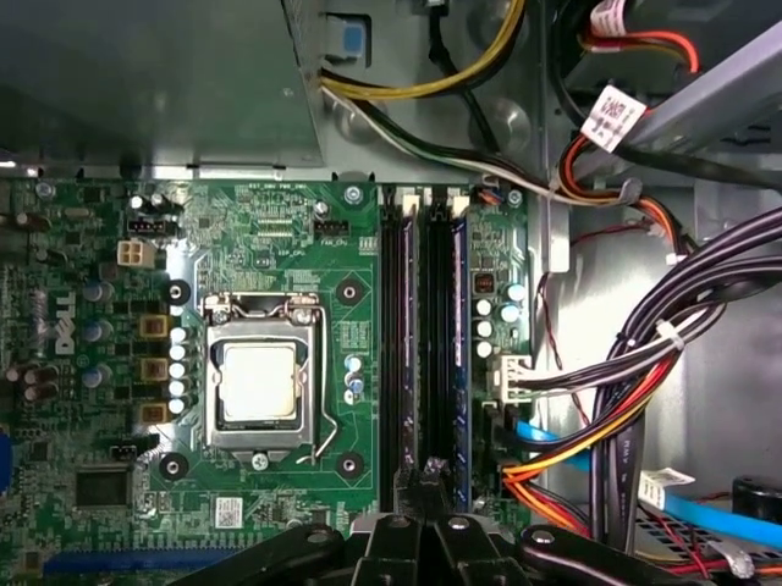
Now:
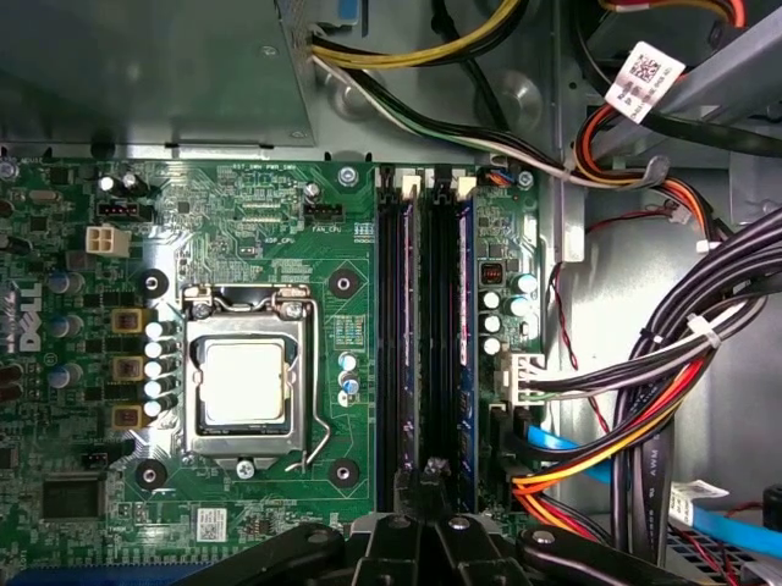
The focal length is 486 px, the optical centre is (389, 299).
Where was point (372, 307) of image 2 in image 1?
[375, 313]
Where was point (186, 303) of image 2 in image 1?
[206, 310]
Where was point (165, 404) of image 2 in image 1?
[187, 402]
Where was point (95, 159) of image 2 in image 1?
[124, 179]
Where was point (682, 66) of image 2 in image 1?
[643, 107]
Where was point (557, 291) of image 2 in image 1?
[545, 298]
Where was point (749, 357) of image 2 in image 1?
[722, 359]
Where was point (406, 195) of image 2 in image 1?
[406, 213]
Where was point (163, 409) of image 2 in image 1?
[185, 407]
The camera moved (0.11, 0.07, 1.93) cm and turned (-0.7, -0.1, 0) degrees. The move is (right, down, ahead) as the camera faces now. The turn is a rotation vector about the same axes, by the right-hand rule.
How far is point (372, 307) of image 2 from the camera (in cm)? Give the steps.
Match in image 1: (375, 313)
Lens distortion: small
Corrected for the turn = (375, 313) rotated by (0.7, 0.1, 0) degrees = (376, 307)
Parallax in x = 376 - 372 = 4 px, too small to triangulate
Depth ≈ 19.5 cm
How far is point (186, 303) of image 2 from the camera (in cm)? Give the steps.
Match in image 1: (206, 310)
Lens distortion: small
Corrected for the turn = (206, 310) rotated by (0.7, 0.1, 0) degrees = (207, 304)
Parallax in x = 207 - 186 = 21 px
Pixels from centre = 207 - 389 = -182 px
Depth = (focal length * move right - pixels from centre * move ahead) / parallax = (486 * 0.11 - (-182) * 1.93) / 21 = (53.46 - (-351.26)) / 21 = 404.72 / 21 = 19.3 cm
